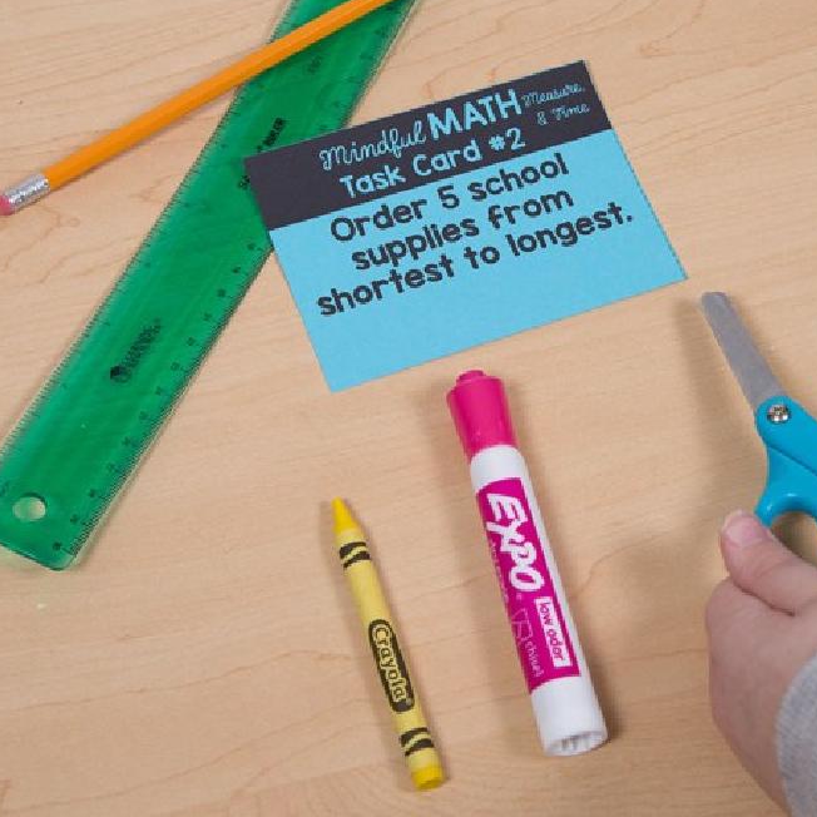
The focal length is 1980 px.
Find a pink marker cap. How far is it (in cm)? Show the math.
Location: (480, 411)
Edge pixels: (468, 371), (490, 445)
Size in pixels = √((490 - 468)² + (445 - 371)²) = 77 px
Physical size ≈ 2.4 cm
Distance from the camera = focal length × physical size / size in pixels = 1980 × 2.4 / 77 = 61.7 cm
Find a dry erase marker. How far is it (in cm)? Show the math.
Location: (525, 570)
Edge pixels: (471, 375), (579, 752)
Size in pixels = √((579 - 471)² + (752 - 375)²) = 392 px
Physical size ≈ 11.5 cm
Distance from the camera = focal length × physical size / size in pixels = 1980 × 11.5 / 392 = 58.1 cm
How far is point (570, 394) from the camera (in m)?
0.62
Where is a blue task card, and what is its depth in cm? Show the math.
Location: (459, 223)
Edge pixels: (282, 262), (640, 188)
Size in pixels = √((640 - 282)² + (262 - 188)²) = 366 px
Physical size ≈ 12.0 cm
Distance from the camera = focal length × physical size / size in pixels = 1980 × 12.0 / 366 = 64.9 cm
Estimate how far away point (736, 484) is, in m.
0.61
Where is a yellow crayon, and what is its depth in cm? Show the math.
Location: (387, 652)
Edge pixels: (336, 500), (431, 787)
Size in pixels = √((431 - 336)² + (787 - 500)²) = 302 px
Physical size ≈ 8.9 cm
Distance from the camera = focal length × physical size / size in pixels = 1980 × 8.9 / 302 = 58.4 cm
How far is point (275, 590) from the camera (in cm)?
59.5
